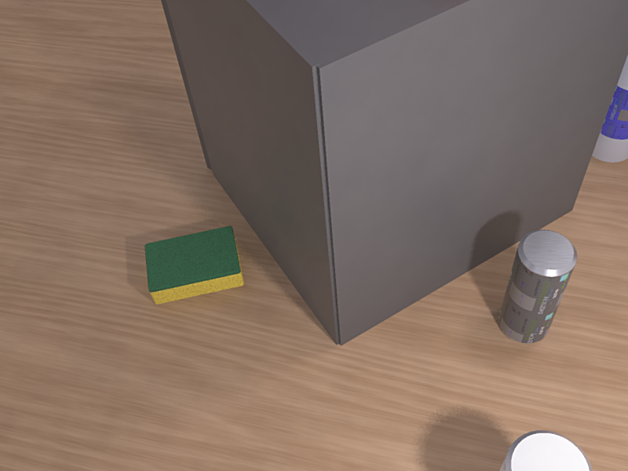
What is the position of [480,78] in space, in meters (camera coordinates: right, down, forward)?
(0.131, -0.124, 0.553)

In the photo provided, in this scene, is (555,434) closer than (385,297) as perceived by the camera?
Yes

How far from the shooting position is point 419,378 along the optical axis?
717 mm

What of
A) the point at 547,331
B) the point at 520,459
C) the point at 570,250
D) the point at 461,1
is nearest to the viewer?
the point at 461,1

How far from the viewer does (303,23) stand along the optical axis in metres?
0.48

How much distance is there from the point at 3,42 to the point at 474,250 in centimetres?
82.5

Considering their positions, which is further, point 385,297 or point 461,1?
point 385,297

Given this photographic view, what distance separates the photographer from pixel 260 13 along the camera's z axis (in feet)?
1.61

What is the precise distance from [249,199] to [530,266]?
0.32 metres

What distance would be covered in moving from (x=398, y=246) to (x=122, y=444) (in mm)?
338

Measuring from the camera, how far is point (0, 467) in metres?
0.69

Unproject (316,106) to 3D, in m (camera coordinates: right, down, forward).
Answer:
(0.002, -0.088, 0.478)

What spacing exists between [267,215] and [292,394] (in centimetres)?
19.0

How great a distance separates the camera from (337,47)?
462 millimetres

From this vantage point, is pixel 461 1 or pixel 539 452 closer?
pixel 461 1

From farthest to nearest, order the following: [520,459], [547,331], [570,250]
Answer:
[547,331]
[570,250]
[520,459]

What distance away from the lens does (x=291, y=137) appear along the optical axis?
1.820 feet

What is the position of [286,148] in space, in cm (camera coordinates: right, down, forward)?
(-2.3, -7.2, 58.1)

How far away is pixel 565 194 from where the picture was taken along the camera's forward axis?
2.601 ft

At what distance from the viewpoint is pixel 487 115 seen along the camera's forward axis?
59.5 cm

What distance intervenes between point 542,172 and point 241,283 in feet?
1.14

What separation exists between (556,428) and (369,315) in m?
0.21

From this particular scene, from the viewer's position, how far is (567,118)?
67.5cm
